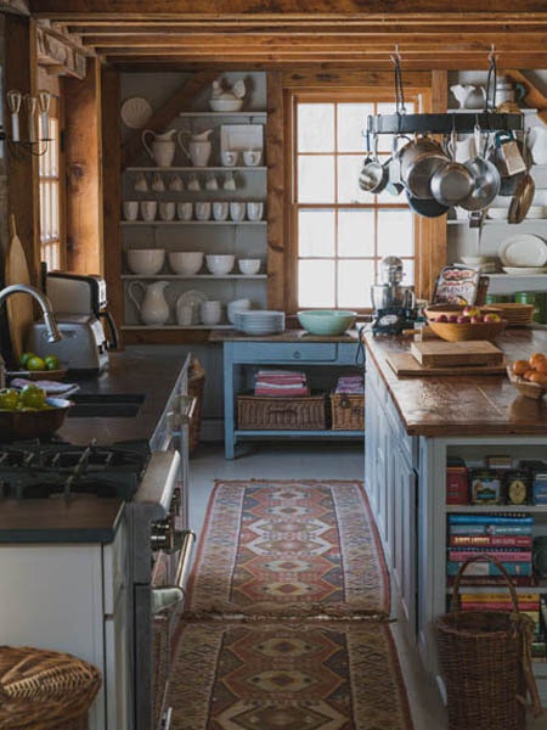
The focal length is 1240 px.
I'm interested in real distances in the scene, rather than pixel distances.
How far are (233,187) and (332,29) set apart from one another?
6.88 ft

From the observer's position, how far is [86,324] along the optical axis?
538 cm

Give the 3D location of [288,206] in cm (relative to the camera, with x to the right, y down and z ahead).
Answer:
(11, -111, 864)

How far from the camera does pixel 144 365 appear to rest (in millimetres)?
5449

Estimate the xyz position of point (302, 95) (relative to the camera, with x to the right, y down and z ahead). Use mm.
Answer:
(197, -1854, 8508)

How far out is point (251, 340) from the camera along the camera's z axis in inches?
314

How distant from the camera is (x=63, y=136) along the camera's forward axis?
24.4 feet

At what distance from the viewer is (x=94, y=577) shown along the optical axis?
2.75m

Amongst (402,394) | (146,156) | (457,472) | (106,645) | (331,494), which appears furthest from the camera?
(146,156)

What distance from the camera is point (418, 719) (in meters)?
4.08

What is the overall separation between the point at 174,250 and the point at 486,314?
9.42 ft

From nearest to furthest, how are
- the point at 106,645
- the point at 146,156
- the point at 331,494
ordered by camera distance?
the point at 106,645, the point at 331,494, the point at 146,156

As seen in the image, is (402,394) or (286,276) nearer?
(402,394)

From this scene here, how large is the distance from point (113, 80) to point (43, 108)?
246cm

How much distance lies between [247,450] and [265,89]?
2.48 m

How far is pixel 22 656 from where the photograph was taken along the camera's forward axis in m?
2.66

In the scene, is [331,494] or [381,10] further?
[331,494]

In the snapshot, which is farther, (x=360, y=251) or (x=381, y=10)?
(x=360, y=251)

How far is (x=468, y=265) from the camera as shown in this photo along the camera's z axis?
8406 mm

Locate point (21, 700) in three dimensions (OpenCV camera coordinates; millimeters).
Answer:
(-497, 660, 2436)

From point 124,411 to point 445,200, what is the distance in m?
2.19

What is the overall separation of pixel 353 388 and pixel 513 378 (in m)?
3.39

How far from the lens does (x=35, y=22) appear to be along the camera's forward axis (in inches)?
230
